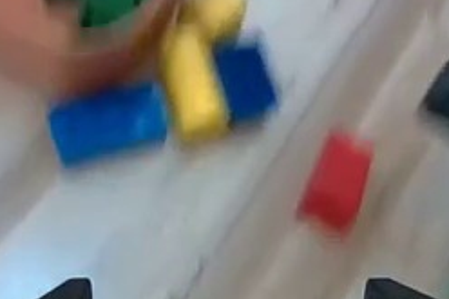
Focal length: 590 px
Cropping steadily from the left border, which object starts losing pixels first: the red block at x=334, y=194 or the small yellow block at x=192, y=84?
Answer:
the small yellow block
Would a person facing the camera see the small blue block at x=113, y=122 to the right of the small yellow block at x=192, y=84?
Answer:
yes
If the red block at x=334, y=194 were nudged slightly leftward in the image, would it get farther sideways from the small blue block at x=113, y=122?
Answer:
no
